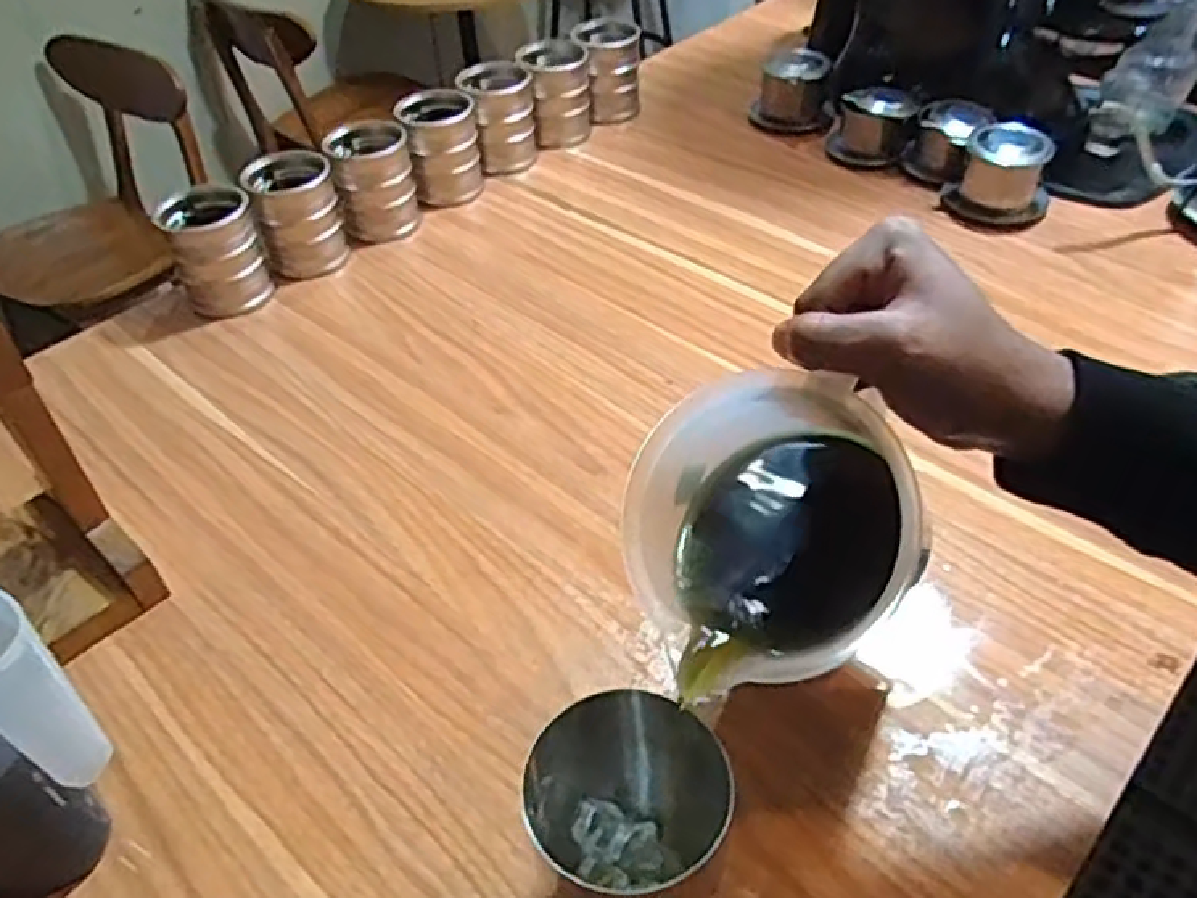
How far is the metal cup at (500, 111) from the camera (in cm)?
94.5
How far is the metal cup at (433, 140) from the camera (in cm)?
90.4
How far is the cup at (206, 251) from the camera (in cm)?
78.6
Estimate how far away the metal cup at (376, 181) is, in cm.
86.1
